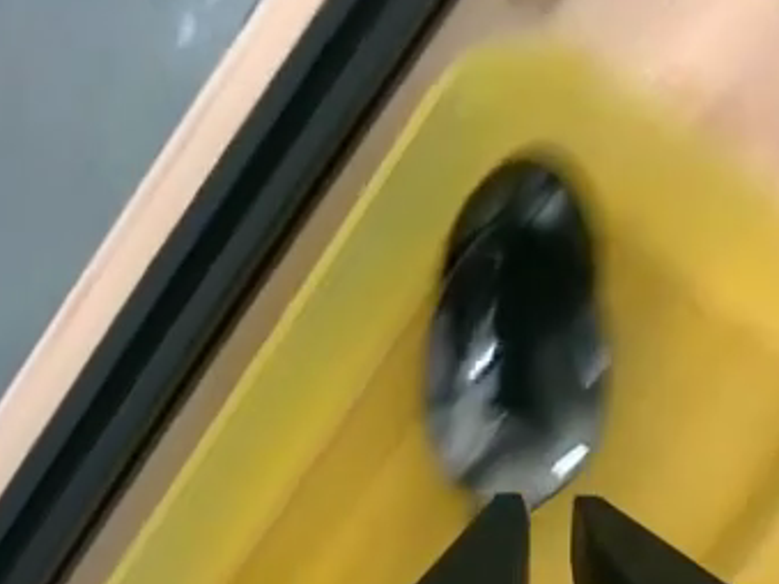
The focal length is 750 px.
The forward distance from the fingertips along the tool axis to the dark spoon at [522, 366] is 72 mm.
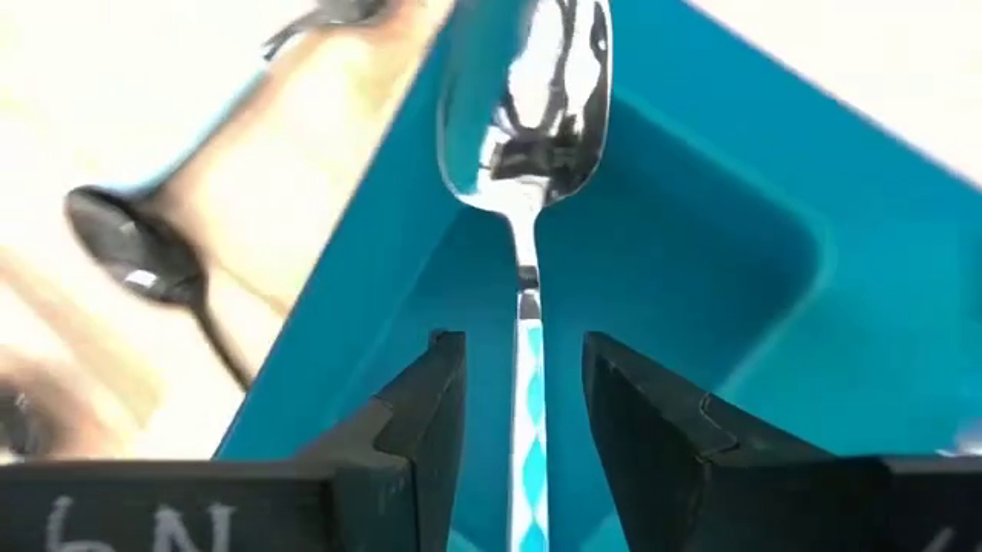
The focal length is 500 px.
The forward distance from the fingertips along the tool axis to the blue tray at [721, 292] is 50 mm.
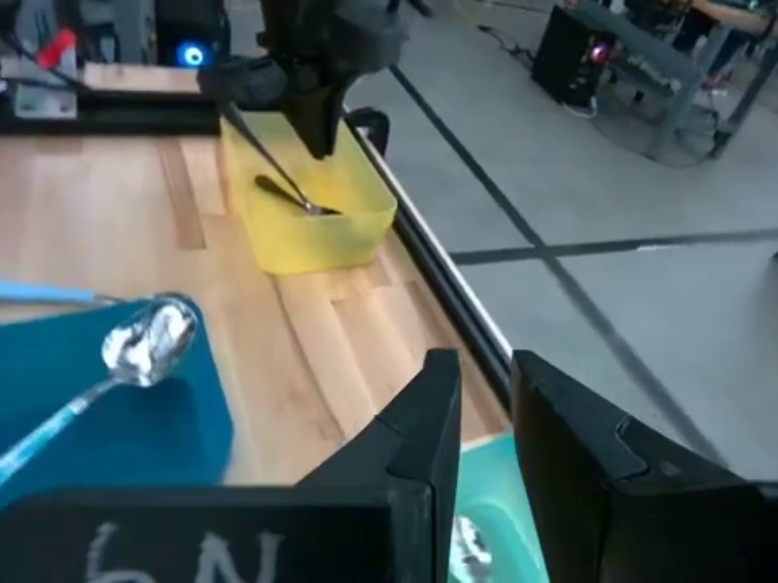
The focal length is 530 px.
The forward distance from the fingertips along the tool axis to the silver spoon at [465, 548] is 145 mm.
